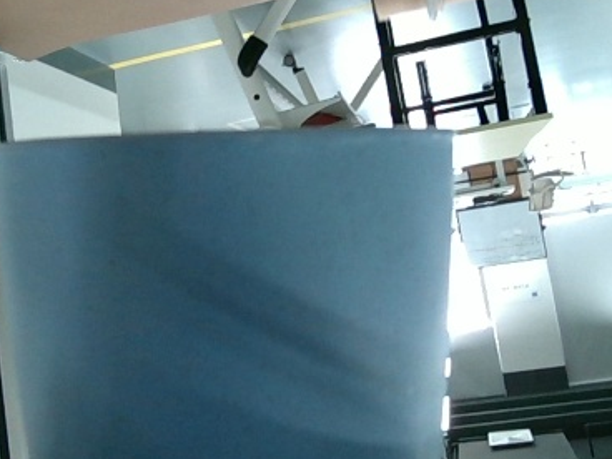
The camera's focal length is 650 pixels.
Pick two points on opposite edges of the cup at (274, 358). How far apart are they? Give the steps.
Physical span ≈ 8.9 cm
Edge pixels: (17, 358), (444, 358)
Apparent span = 444 − 17 = 427 px
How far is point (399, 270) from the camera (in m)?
0.12
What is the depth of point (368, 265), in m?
0.12
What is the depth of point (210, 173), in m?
0.11
